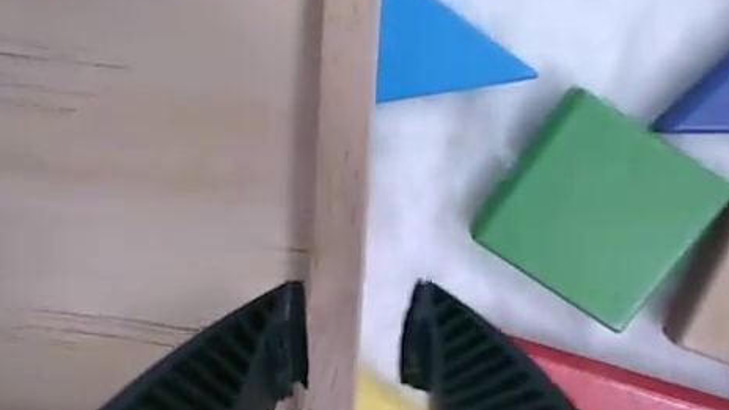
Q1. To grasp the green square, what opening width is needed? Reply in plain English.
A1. Approximately 1.4 inches.

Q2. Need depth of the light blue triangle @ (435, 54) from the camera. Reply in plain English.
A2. It's about 5.3 inches away.

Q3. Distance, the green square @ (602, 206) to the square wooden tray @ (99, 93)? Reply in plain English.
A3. Roughly 4.0 inches in a straight line.

